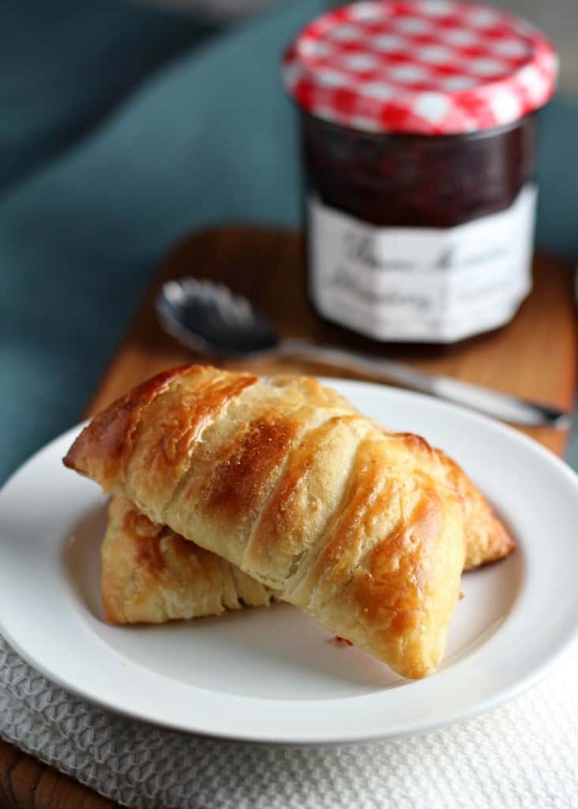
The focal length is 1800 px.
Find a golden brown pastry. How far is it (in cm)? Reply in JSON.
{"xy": [294, 502], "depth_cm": 43.1}
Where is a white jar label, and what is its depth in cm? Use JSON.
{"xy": [422, 273], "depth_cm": 56.7}
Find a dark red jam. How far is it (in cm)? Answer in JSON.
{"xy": [418, 172], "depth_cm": 55.1}
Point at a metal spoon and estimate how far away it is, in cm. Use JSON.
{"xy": [257, 336], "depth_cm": 59.6}
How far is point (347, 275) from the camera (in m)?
0.579
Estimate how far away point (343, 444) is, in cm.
44.0
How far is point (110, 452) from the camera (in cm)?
44.7
